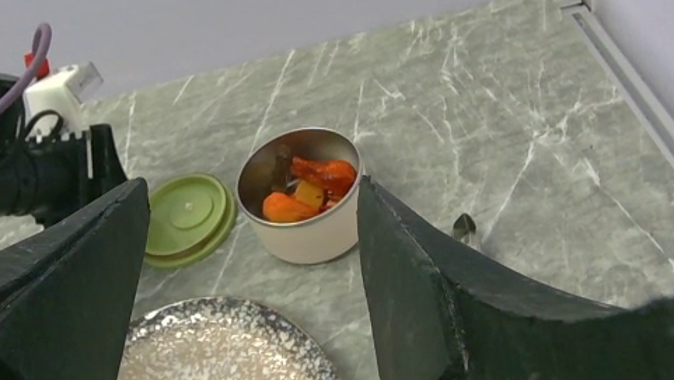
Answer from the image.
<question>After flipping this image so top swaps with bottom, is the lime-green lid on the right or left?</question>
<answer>Left</answer>
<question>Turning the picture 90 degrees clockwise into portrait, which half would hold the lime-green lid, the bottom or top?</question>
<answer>Top</answer>
